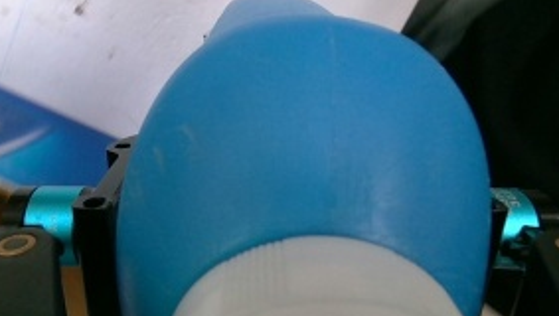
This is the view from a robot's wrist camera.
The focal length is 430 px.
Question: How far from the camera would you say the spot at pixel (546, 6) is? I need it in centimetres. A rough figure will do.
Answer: Roughly 45 centimeters

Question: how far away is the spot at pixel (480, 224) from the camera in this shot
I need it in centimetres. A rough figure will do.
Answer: Roughly 9 centimeters

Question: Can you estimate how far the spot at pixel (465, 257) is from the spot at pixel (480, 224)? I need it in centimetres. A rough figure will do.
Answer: Roughly 1 centimeter

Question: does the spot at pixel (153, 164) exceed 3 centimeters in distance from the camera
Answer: Yes

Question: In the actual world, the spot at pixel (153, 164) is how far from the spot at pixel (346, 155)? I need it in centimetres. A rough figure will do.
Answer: Roughly 4 centimeters

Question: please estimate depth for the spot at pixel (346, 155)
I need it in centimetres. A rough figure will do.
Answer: Roughly 8 centimeters

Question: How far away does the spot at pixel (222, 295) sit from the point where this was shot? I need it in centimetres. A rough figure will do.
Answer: Roughly 6 centimeters

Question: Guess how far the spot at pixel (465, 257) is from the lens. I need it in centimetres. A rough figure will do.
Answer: Roughly 8 centimeters

